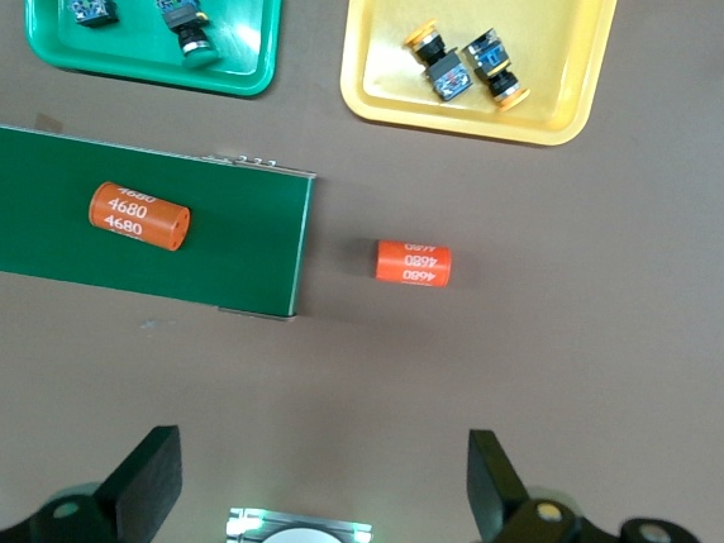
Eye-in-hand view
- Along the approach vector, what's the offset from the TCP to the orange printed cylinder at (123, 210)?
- 0.326 metres in the pointing direction.
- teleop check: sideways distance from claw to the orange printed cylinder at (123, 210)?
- I'd say 0.219 metres to the left.
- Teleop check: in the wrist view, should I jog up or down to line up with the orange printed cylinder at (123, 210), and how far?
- Nudge it 0.074 metres up.
